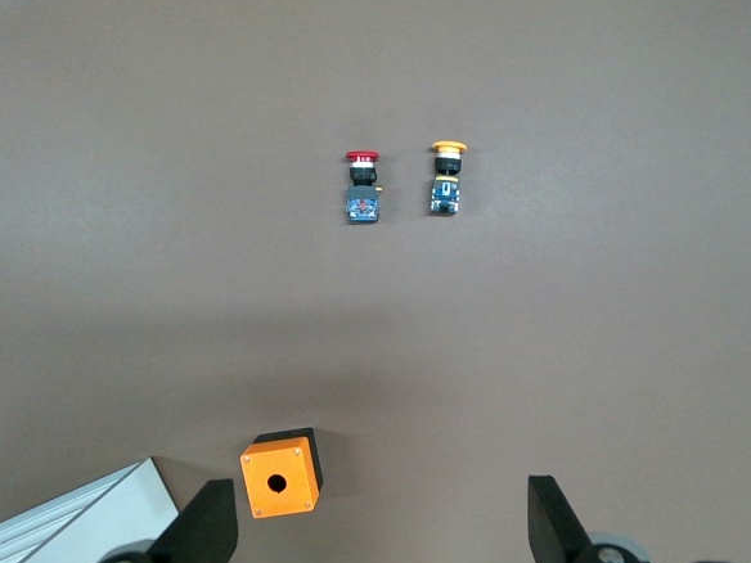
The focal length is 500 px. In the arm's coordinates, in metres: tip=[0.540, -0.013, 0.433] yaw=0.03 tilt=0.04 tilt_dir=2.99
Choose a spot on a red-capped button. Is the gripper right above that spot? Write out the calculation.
Red-capped button: at (361, 185)
Where the gripper would land: (416, 315)
Offset right in the image ~ -0.058 m
Offset up in the image ~ 0.152 m
Image right, in the arm's axes = (cos(yaw), sin(yaw)) = (cos(0.03), sin(0.03)) = (1.000, 0.030)
Image up, in the arm's axes = (-sin(yaw), cos(yaw)) = (-0.030, 1.000)
Move = offset right * image right + offset up * image up = -0.058 * (1.000, 0.030) + 0.152 * (-0.030, 1.000) = (-0.063, 0.150) m
Goal = tip + move = (0.540, -0.013) + (-0.063, 0.150) = (0.477, 0.137) m
Distance to move = sqrt((-0.063)**2 + 0.150**2) = 0.163 m
Lined up (within 0.02 m)? 0.163 >= 0.02, so no
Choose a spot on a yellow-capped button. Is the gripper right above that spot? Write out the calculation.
Yellow-capped button: at (446, 175)
Where the gripper would land: (416, 315)
Offset right in the image ~ 0.037 m
Offset up in the image ~ 0.161 m
Image right, in the arm's axes = (cos(yaw), sin(yaw)) = (cos(0.03), sin(0.03)) = (1.000, 0.030)
Image up, in the arm's axes = (-sin(yaw), cos(yaw)) = (-0.030, 1.000)
Move = offset right * image right + offset up * image up = 0.037 * (1.000, 0.030) + 0.161 * (-0.030, 1.000) = (0.032, 0.162) m
Goal = tip + move = (0.540, -0.013) + (0.032, 0.162) = (0.572, 0.149) m
Distance to move = sqrt(0.032**2 + 0.162**2) = 0.165 m
Lined up (within 0.02 m)? 0.165 >= 0.02, so no
